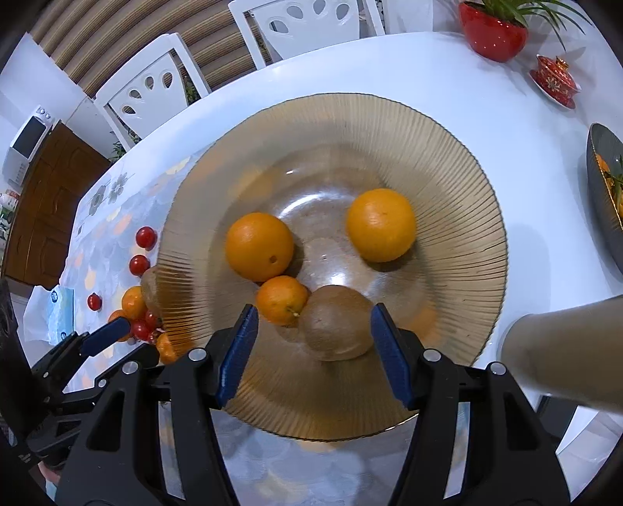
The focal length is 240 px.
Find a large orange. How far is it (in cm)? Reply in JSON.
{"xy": [258, 243], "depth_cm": 18.3}
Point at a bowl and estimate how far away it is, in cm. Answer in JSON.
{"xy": [297, 162], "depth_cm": 23.6}
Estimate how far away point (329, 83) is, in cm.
31.0
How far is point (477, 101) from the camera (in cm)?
24.0
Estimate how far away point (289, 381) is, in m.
0.17
